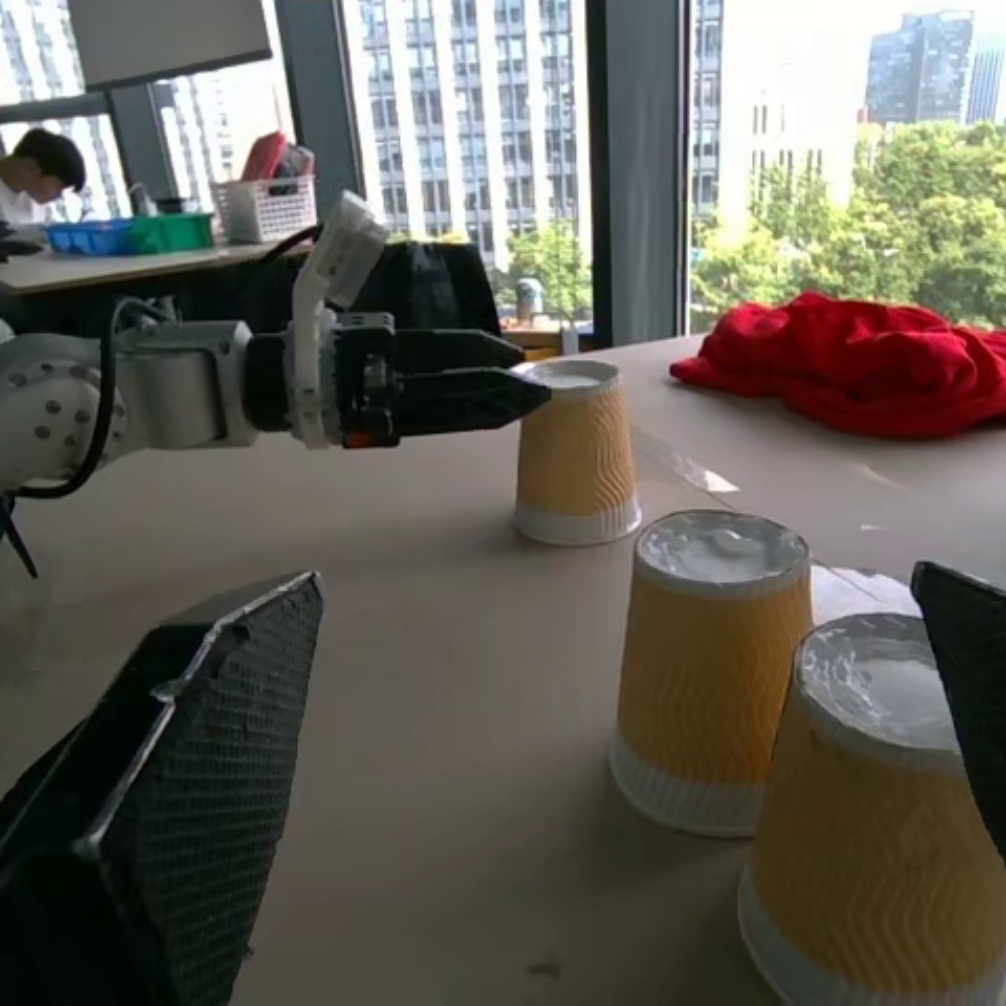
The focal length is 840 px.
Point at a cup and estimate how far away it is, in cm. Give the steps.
Position in the image: (577, 462)
Edge pixels: (577, 361), (577, 543)
Apparent size = 543 - 361 = 182 px
Physical size ≈ 9.6 cm
Depth = focal length × physical size / apparent size = 840 × 9.6 / 182 = 44.3 cm
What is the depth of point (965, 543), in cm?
41.4
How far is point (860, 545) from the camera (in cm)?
41.8
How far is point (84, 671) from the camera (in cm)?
37.4
